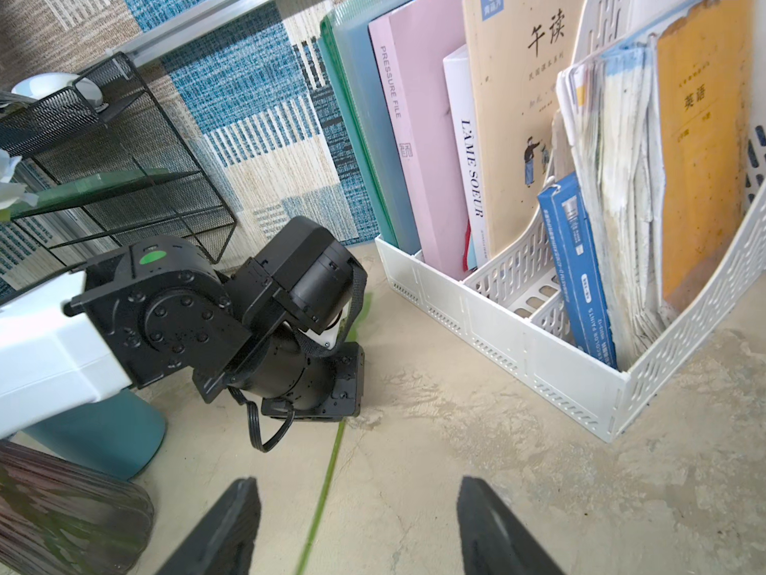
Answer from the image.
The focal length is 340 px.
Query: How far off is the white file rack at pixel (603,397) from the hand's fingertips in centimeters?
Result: It's 26.5 cm.
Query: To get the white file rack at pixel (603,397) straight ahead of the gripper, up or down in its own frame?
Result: It's down.
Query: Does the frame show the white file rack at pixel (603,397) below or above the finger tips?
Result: The white file rack at pixel (603,397) appears above the finger tips in the frame.
